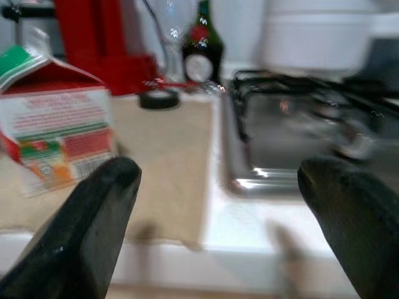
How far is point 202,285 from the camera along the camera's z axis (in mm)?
147

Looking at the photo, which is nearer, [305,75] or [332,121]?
[332,121]

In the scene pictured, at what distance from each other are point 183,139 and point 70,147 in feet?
0.420

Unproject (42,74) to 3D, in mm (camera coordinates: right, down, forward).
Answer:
(-98, -46, 159)

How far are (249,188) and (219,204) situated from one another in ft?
0.082

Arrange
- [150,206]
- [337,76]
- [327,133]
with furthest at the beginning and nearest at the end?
[337,76] → [327,133] → [150,206]

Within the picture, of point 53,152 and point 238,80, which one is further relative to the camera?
point 238,80

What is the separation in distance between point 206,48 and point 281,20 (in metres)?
0.160

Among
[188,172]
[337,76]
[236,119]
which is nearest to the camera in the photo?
[188,172]

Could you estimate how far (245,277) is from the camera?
141 millimetres

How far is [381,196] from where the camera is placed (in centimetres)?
6.4

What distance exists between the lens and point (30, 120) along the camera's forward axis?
0.159 meters

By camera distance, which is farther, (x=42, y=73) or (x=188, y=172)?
(x=188, y=172)

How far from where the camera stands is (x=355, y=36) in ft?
1.243

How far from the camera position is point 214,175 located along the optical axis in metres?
0.212

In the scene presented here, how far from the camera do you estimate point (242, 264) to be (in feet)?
0.453

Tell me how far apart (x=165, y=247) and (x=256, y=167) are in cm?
9.4

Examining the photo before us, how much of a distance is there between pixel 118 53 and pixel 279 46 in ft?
0.966

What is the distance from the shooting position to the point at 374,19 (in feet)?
1.233

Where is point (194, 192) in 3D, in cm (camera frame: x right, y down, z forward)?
(-0.2, 3.4, 18.8)

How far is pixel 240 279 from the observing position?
14.2 cm

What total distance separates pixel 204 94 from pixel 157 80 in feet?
0.382

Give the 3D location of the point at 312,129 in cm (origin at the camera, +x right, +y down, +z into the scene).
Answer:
(13.3, -1.9, 28.4)
